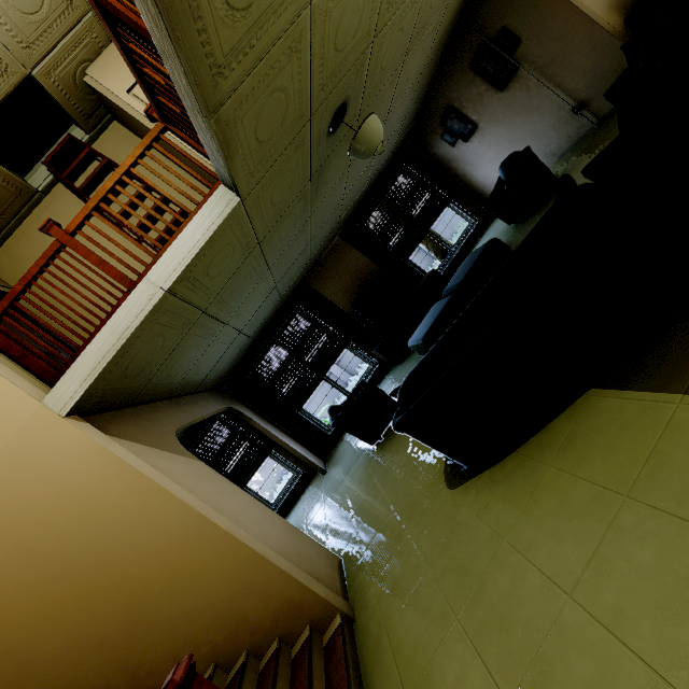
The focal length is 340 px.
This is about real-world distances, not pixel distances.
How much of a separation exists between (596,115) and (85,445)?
7.96 m

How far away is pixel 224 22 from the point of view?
1682mm

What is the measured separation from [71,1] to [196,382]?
463 centimetres

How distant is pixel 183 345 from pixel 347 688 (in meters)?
3.34

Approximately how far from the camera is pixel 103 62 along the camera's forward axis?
13.8ft

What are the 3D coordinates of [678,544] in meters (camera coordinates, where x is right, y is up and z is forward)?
(1.23, -0.73, 1.27)

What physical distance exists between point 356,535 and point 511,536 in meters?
2.23

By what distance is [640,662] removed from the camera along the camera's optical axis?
1156 millimetres

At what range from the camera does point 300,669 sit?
2.40 metres

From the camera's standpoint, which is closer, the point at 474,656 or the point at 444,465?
the point at 474,656

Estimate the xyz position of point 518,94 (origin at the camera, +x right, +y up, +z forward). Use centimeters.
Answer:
(299, 430, 592)

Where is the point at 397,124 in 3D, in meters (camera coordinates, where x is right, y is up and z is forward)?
(0.97, 4.02, 6.29)

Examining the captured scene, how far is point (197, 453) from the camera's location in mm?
7352

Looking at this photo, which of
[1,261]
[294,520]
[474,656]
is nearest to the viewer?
[474,656]

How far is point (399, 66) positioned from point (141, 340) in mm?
4485

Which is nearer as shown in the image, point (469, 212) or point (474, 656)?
point (474, 656)

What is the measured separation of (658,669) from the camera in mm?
1109

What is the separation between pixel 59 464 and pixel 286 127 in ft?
10.5

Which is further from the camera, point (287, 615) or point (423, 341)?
point (423, 341)

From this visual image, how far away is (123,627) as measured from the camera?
8.51 feet

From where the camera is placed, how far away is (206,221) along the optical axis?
288 cm

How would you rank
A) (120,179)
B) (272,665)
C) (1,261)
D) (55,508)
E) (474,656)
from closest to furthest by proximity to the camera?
(474,656)
(272,665)
(55,508)
(120,179)
(1,261)

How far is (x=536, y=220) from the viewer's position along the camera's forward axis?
17.4 ft
